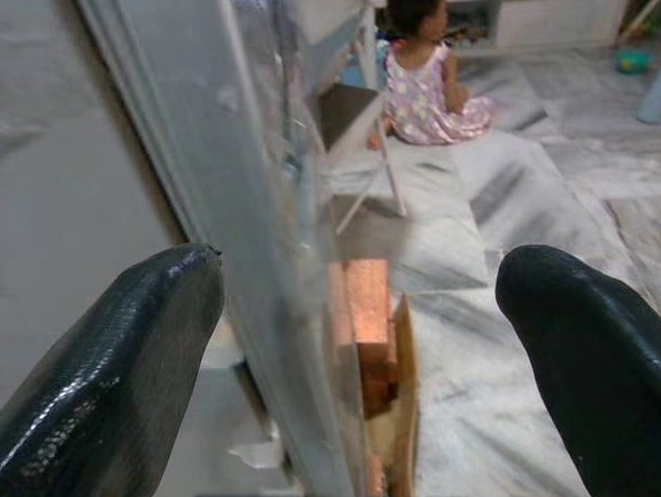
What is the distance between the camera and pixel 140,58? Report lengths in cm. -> 14.3 cm
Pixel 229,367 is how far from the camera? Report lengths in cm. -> 25.2 cm
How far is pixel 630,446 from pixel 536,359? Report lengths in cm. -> 2.6 cm
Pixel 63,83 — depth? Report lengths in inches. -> 5.6 in
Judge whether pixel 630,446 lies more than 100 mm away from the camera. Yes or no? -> No
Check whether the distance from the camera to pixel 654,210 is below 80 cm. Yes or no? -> No
